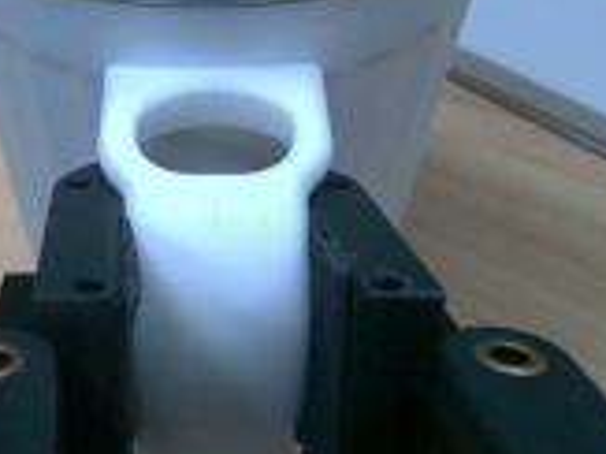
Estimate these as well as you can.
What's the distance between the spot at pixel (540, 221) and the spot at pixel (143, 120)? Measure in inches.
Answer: It comes to 6.8 inches.
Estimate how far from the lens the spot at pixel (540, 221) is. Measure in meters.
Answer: The spot at pixel (540, 221) sits about 0.239 meters away.
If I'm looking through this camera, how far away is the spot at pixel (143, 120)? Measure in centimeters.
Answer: About 8.8 centimeters.
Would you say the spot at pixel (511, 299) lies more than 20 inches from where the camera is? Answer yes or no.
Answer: no
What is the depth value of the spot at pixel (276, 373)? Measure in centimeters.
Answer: I'd say 8.2 centimeters.
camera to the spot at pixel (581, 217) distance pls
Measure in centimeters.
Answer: About 24.1 centimeters.
